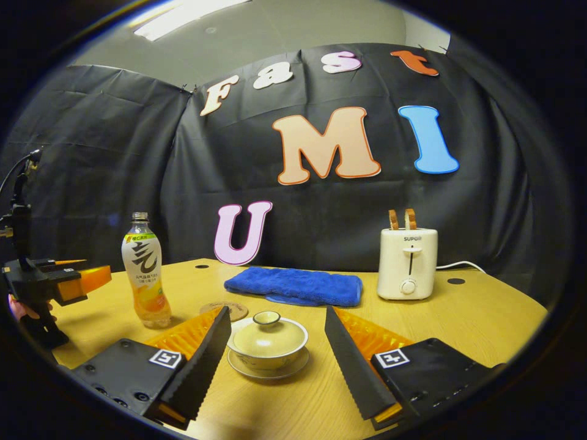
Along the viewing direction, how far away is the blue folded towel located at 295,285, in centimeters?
44.6 centimetres
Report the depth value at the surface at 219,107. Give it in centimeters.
98.1 centimetres
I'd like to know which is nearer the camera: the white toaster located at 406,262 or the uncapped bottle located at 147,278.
the uncapped bottle
